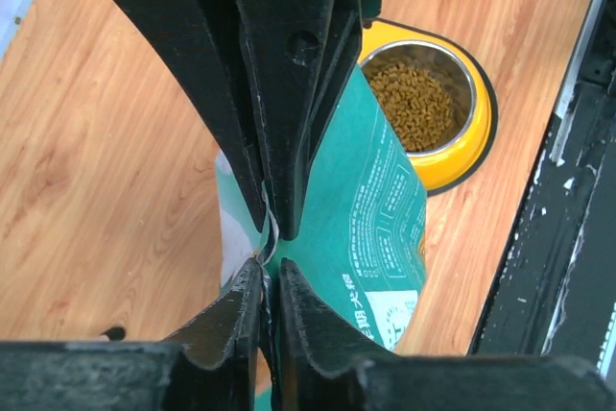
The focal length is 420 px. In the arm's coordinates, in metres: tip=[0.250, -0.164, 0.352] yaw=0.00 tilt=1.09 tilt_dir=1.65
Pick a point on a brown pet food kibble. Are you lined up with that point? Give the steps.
Brown pet food kibble: at (412, 95)
Going straight down, the gripper lands at: (313, 291)
Error right in the image ~ 0.118 m
Error up in the image ~ 0.223 m
Image right, in the arm's axes = (cos(yaw), sin(yaw)) = (cos(0.00), sin(0.00)) = (1.000, 0.000)
Image up, in the arm's axes = (-sin(yaw), cos(yaw)) = (0.000, 1.000)
Move = error right * image right + error up * image up = 0.118 * (1.000, 0.000) + 0.223 * (0.000, 1.000) = (0.118, 0.223) m
Goal = tip + move = (0.250, -0.164) + (0.118, 0.223) = (0.368, 0.059) m
Distance to move = sqrt(0.118**2 + 0.223**2) = 0.252 m
Lined up (within 0.02 m)? 0.252 >= 0.02, so no
